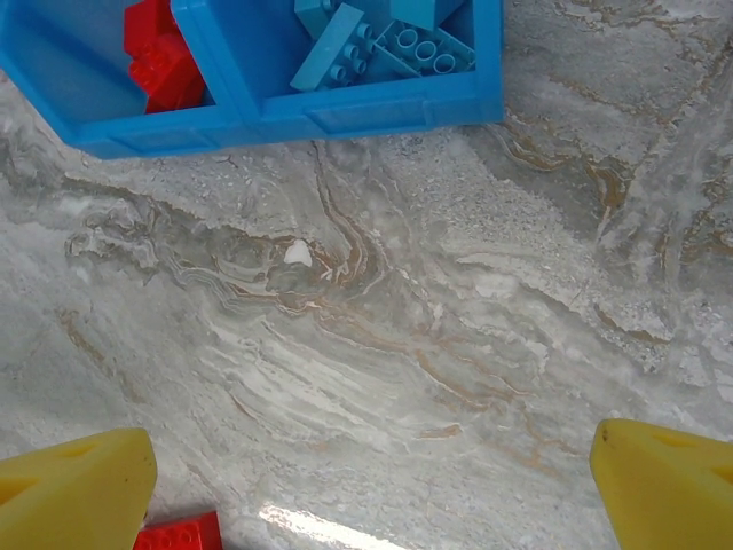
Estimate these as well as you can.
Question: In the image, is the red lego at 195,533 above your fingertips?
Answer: No.

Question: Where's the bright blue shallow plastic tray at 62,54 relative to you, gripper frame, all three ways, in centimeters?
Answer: Left by 21.5cm / up by 8.0cm / forward by 28.0cm.

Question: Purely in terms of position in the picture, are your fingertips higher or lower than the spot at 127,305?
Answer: Lower.

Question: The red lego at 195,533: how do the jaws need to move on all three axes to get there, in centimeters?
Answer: Left by 11.1cm / down by 19.8cm / forward by 11.7cm.

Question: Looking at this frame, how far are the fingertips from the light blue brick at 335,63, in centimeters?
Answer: 25.9cm.

